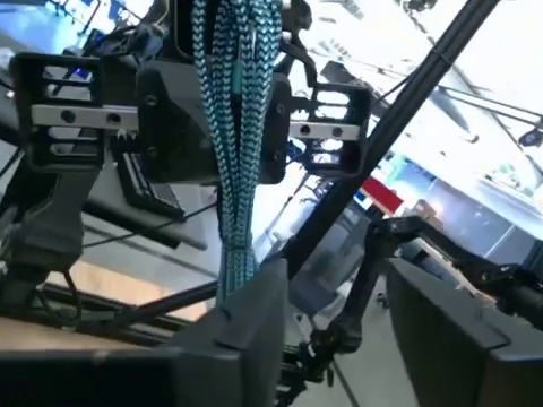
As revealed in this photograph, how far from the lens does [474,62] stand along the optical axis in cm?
407.4

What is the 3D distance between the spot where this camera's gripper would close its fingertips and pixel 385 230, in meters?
0.693

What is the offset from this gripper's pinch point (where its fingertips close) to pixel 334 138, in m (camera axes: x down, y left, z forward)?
(-0.060, -0.020, 0.116)

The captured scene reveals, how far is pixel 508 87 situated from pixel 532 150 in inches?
40.30

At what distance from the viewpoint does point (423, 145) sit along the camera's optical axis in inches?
185.76

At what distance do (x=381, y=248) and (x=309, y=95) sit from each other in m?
0.611

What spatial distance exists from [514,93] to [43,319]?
489.3 cm

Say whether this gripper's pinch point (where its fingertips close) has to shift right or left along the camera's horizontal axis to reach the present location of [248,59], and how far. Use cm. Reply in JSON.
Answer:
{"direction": "left", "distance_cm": 2.6}

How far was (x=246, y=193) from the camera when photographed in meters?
0.129

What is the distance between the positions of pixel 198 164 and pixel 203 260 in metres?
2.374

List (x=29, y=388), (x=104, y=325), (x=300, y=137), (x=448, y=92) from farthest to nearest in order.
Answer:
(x=448, y=92)
(x=104, y=325)
(x=300, y=137)
(x=29, y=388)

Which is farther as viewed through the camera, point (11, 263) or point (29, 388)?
point (11, 263)

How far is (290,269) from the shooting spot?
2.139 feet

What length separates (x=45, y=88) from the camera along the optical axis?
186 millimetres

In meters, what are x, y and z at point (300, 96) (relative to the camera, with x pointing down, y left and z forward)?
(-0.063, -0.017, 0.216)

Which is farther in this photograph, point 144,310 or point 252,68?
point 144,310

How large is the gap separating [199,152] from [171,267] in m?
2.118

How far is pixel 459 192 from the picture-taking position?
461.7 centimetres

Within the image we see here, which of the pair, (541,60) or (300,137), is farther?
(541,60)

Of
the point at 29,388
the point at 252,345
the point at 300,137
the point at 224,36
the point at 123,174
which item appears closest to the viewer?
the point at 29,388

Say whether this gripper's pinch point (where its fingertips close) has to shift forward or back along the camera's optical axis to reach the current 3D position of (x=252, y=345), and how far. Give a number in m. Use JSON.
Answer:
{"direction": "back", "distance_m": 0.045}

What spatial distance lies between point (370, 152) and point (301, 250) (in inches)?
8.30

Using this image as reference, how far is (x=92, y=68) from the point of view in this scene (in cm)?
19.2

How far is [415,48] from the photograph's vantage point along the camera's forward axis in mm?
3728

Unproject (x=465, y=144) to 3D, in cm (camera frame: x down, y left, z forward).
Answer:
(-78.8, -256.5, 463.8)

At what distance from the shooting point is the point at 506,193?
15.142ft

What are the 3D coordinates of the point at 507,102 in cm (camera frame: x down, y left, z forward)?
(-123.6, -287.0, 421.7)
